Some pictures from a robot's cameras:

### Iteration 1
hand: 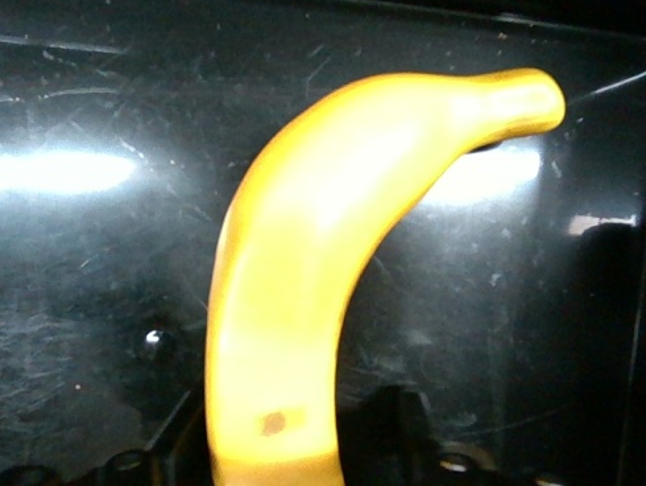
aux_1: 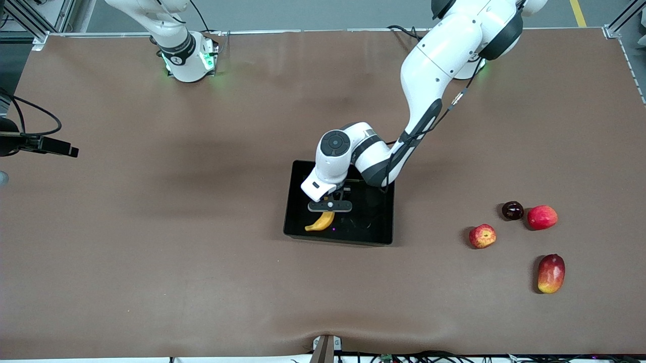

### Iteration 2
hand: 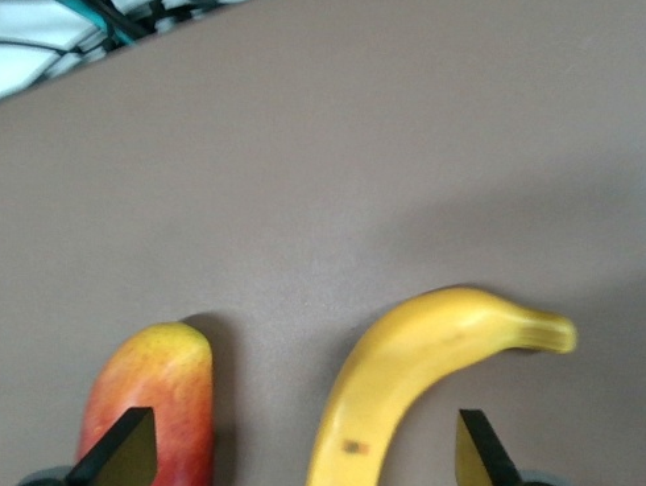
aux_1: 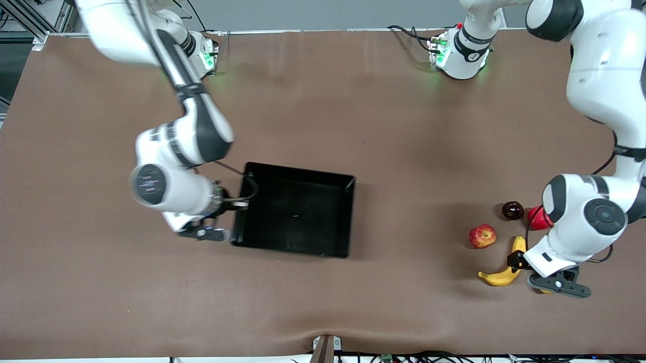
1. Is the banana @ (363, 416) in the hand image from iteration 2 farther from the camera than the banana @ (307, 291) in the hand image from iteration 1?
Yes
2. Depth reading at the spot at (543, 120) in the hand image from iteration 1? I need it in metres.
0.135
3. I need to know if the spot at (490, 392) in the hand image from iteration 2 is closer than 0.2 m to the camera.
No
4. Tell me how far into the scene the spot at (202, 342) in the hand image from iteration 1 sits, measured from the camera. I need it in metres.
0.152
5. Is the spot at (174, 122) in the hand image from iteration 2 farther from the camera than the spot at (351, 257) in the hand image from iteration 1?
Yes
